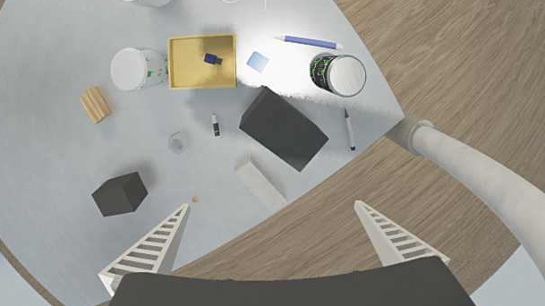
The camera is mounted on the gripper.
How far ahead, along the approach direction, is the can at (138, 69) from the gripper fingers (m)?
0.255
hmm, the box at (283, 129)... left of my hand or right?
right
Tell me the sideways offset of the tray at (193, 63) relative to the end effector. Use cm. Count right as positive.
-12.9
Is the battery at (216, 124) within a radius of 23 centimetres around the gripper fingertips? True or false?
False
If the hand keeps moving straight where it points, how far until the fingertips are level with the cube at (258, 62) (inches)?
13.1
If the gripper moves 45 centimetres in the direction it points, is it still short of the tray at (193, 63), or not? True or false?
False
